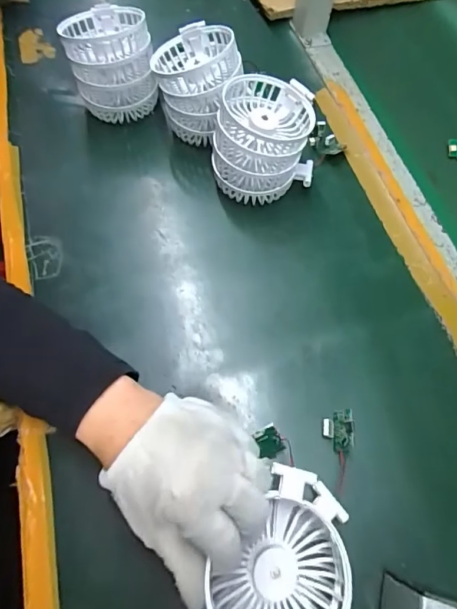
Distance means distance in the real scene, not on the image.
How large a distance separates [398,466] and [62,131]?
0.479 metres

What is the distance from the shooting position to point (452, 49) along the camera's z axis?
0.555 meters

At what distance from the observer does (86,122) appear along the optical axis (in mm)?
492

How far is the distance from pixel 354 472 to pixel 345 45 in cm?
53.5

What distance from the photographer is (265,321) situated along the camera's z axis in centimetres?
41.5

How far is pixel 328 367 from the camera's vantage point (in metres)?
0.398

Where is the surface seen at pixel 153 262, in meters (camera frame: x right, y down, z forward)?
(-0.073, -0.044, 0.433)

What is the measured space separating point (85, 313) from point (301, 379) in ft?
0.675

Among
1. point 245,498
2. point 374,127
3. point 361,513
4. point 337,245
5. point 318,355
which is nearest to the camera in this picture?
point 245,498

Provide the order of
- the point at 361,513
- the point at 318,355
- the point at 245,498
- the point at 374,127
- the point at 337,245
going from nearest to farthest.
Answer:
the point at 245,498, the point at 361,513, the point at 318,355, the point at 337,245, the point at 374,127

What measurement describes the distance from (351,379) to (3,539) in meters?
0.294

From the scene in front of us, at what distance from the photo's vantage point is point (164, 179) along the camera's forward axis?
1.555 ft

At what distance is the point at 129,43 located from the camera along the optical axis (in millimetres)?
429

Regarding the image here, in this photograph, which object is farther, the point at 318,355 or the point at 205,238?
the point at 205,238

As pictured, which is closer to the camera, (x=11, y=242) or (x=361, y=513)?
(x=361, y=513)

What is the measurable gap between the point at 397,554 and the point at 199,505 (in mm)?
167

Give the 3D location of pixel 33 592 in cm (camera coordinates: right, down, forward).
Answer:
(-13.3, 19.4, 34.4)

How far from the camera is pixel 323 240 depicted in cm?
44.4

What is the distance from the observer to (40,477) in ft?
1.213

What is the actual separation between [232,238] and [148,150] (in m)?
0.152

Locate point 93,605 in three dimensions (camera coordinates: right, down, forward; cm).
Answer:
(-9.4, 20.7, 35.1)

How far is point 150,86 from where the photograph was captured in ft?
1.488

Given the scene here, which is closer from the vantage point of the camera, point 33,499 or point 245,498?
point 245,498
